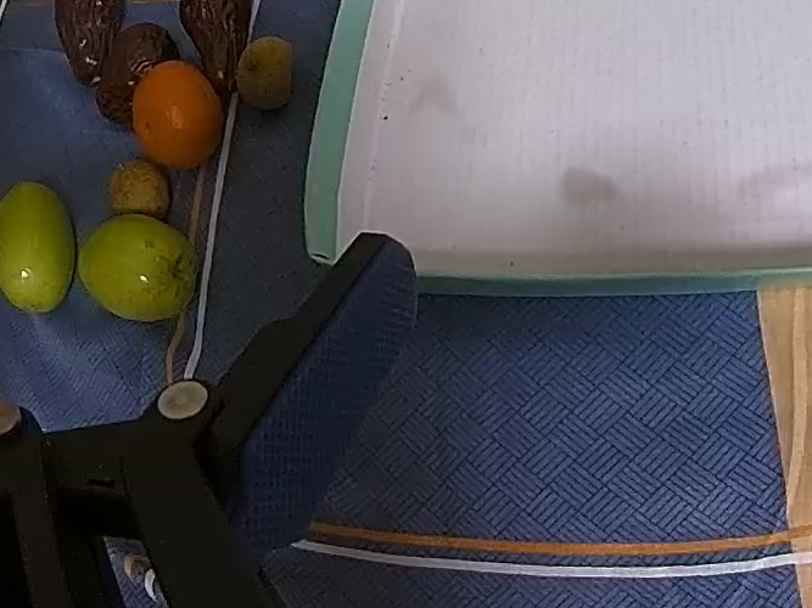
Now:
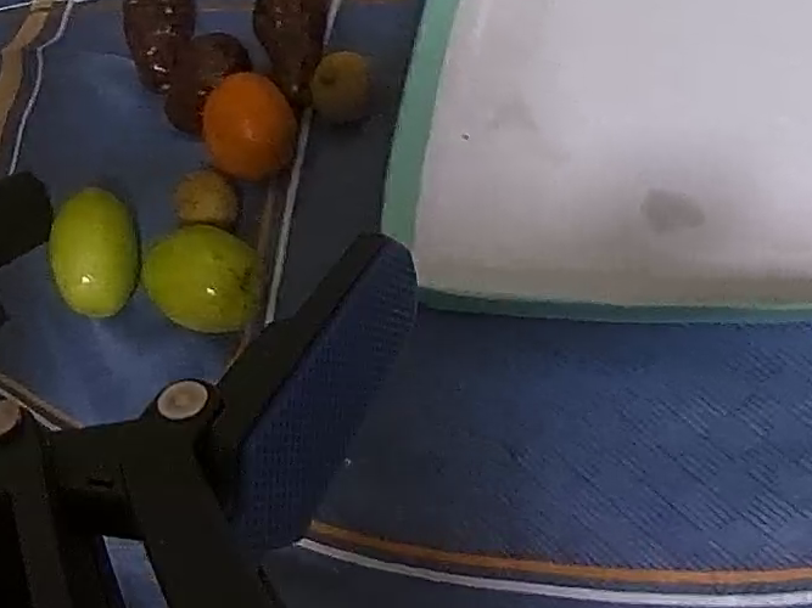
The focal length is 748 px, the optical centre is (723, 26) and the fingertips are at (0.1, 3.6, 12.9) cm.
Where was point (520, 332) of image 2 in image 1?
[445, 310]
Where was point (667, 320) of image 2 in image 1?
[589, 293]
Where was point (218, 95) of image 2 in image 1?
[146, 85]
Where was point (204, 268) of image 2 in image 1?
[137, 256]
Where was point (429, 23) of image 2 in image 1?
[348, 9]
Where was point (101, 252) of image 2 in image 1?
[39, 246]
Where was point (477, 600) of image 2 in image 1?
[412, 579]
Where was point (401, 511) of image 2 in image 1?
[341, 494]
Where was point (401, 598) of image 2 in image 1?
[336, 579]
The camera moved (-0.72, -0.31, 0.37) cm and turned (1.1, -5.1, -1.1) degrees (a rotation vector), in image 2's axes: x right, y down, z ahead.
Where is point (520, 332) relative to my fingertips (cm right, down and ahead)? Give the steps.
In image 1: (445, 310)
Lens distortion: too large to triangulate
Depth ≈ 20.2 cm
Right of the camera ≈ -6.0 cm
Down from the camera ≈ 9.1 cm
Offset = (right, down, depth) − fingertips = (-6.0, 9.1, 20.2) − (0.1, 3.6, 12.9) = (-6.1, 5.5, 7.3) cm
Between the fingers? no
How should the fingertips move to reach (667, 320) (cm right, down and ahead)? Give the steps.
In image 1: (589, 293)
Lens distortion: too large to triangulate
Depth ≈ 19.8 cm
Right of the camera ≈ -1.6 cm
Down from the camera ≈ 8.3 cm
Offset = (right, down, depth) − fingertips = (-1.6, 8.3, 19.8) − (0.1, 3.6, 12.9) = (-1.7, 4.7, 6.9) cm
Between the fingers? no
